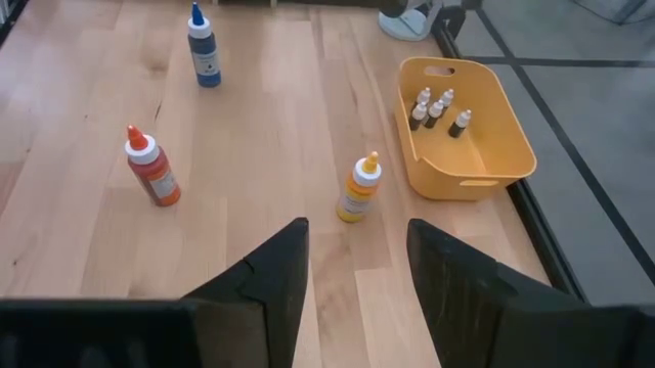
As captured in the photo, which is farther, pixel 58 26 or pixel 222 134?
pixel 58 26

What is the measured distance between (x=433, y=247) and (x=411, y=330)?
308mm

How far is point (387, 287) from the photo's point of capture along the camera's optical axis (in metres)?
0.371

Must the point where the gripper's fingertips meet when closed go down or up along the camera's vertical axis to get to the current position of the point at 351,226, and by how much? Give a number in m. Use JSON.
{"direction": "down", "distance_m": 0.036}

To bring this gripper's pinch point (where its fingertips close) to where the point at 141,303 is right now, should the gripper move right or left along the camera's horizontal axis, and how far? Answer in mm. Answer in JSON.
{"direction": "left", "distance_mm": 32}

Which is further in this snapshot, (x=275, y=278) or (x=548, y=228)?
(x=548, y=228)

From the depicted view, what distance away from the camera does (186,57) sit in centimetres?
52.3

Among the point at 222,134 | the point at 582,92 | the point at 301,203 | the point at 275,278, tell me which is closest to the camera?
the point at 275,278

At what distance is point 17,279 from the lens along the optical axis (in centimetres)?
32.2

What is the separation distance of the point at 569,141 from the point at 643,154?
1.393ft

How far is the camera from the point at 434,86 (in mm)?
504

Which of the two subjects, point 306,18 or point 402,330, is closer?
point 402,330

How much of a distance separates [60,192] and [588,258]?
69.72 inches

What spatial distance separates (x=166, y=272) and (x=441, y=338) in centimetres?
33.5

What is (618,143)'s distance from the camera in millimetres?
1820

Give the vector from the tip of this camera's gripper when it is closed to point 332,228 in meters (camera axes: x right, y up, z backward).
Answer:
(-0.004, -0.038, -0.292)

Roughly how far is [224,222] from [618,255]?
1.744 m

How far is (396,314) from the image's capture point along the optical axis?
35.6 centimetres

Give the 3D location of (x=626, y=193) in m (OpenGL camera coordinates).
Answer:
(1.482, -0.062, -1.622)

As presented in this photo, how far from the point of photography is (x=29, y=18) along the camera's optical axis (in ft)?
1.709

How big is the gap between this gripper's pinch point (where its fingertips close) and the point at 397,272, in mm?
295

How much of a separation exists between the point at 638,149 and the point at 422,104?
2068mm

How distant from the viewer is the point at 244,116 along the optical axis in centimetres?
47.5

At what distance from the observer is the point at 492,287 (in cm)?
6.2

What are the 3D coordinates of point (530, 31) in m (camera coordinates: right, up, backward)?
(1.471, 1.085, -2.371)

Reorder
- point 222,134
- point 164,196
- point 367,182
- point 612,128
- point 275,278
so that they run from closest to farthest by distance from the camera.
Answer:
point 275,278
point 367,182
point 164,196
point 222,134
point 612,128

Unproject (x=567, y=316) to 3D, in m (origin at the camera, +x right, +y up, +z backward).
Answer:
(0.031, -0.017, -0.042)
